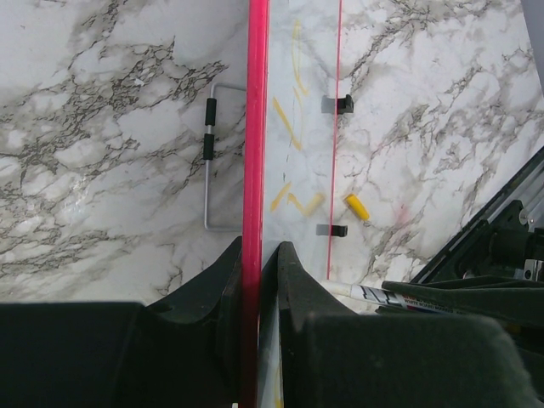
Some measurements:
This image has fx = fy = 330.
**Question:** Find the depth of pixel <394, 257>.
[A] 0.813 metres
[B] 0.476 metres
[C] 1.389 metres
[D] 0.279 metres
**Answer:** B

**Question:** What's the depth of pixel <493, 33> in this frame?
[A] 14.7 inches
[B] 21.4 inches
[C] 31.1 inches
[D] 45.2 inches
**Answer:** B

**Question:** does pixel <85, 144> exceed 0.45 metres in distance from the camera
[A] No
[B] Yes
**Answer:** A

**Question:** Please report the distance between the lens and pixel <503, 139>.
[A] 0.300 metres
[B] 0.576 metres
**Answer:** B

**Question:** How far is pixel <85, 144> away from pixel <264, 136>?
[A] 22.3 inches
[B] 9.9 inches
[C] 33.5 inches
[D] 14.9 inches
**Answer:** B

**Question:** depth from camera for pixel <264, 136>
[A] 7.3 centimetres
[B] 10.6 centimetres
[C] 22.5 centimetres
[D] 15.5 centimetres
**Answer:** B

